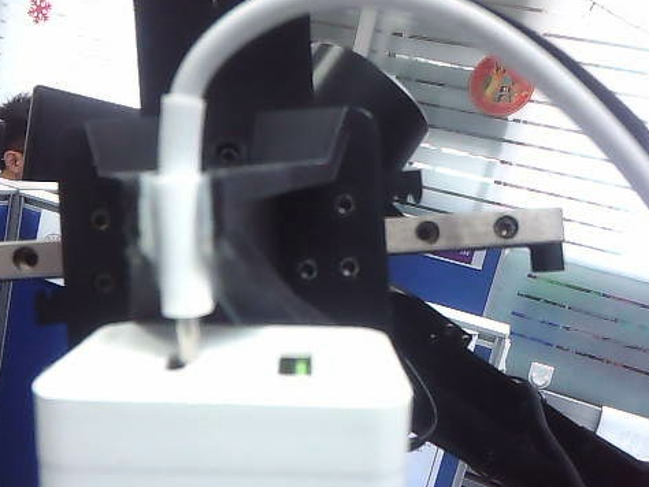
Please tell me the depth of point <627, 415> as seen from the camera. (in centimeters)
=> 163.8 cm.
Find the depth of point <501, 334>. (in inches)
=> 23.8 in.
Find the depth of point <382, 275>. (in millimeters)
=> 156 mm.
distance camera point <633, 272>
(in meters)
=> 1.709 m.
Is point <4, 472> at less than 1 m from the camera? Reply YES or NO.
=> YES.
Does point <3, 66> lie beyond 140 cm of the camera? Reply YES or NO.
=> YES.
